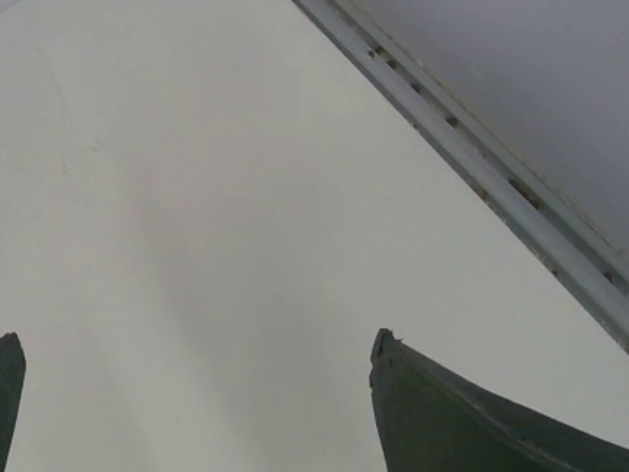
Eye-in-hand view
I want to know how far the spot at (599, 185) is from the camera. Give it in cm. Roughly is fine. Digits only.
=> 45
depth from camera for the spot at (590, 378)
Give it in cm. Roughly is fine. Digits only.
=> 37
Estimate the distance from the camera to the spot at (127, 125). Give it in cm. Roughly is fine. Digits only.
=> 52
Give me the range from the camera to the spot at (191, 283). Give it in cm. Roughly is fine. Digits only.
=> 43
